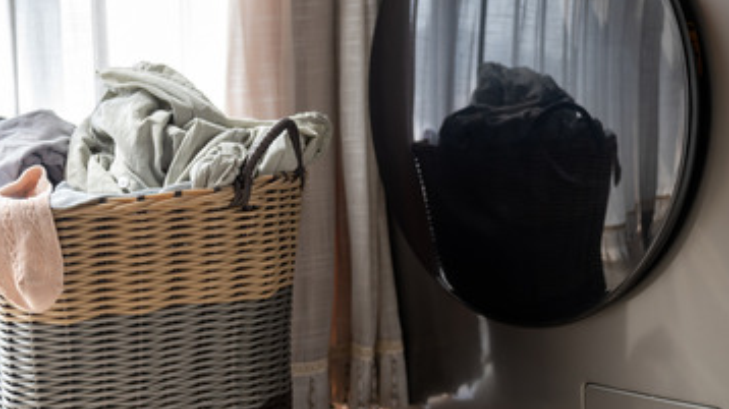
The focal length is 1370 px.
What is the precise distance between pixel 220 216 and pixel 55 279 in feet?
0.63

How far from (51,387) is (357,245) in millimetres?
543

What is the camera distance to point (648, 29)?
150 cm

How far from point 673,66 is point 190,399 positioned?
661 millimetres

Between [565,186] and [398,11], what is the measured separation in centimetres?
37

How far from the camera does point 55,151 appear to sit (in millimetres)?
1637

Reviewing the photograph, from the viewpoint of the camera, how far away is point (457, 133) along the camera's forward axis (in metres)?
1.75

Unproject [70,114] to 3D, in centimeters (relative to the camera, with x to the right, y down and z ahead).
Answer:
(-38, -12, 181)

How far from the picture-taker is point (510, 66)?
167 centimetres

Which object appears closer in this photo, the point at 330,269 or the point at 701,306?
the point at 701,306

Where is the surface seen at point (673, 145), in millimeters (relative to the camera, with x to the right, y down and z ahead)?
(340, -65, 1499)

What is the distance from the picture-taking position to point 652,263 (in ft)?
5.13

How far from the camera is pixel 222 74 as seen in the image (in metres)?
1.89

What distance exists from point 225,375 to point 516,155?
0.44m

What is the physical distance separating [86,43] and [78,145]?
25 cm

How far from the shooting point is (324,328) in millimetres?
1968

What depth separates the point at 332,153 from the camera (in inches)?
78.2

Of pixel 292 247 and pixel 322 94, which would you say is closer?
pixel 292 247

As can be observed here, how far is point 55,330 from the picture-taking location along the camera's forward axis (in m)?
1.51

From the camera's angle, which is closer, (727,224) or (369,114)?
(727,224)

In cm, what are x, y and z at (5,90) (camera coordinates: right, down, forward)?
(-45, -14, 175)
